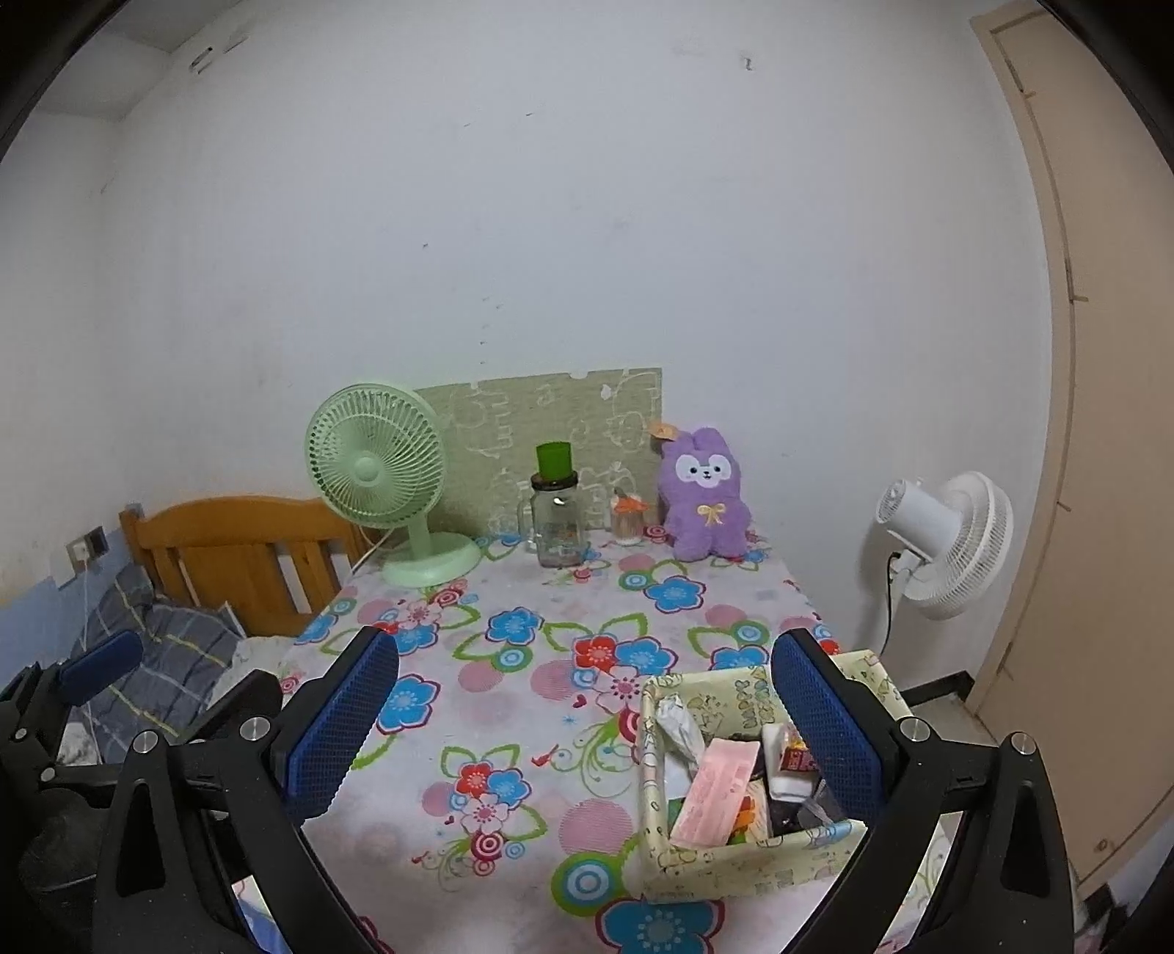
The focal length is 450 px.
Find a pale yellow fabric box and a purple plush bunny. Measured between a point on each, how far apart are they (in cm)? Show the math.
Pale yellow fabric box: pixel (727, 704), depth ≈ 31.9 cm
Purple plush bunny: pixel (698, 481), depth ≈ 69.0 cm
Difference in the image plane ≈ 20.3 cm
Depth difference = 69.0 - 31.9 = 37.1 cm
Total distance = √(difference in the image plane² + depth difference²) = √(20.3² + 37.1²) = 42.3 cm
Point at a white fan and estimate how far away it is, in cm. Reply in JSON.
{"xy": [955, 531], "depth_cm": 60.5}
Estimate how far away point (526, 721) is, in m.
0.410
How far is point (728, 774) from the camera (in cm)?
26.9
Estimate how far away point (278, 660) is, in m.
0.606
